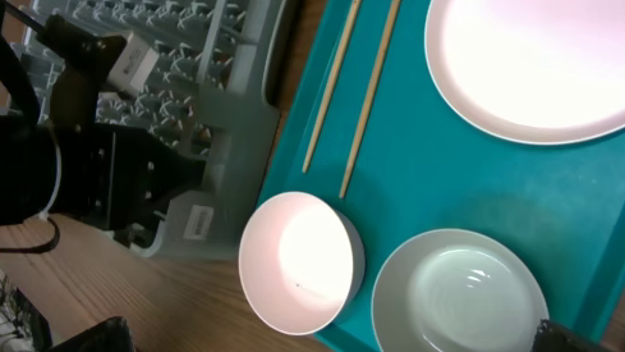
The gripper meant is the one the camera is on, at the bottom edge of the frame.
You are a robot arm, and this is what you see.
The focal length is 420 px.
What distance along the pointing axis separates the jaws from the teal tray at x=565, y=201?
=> About 19.5 cm.
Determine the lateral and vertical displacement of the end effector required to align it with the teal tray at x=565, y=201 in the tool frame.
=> Right by 16.8 cm and down by 6.0 cm.
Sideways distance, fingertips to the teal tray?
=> Right by 16.8 cm.
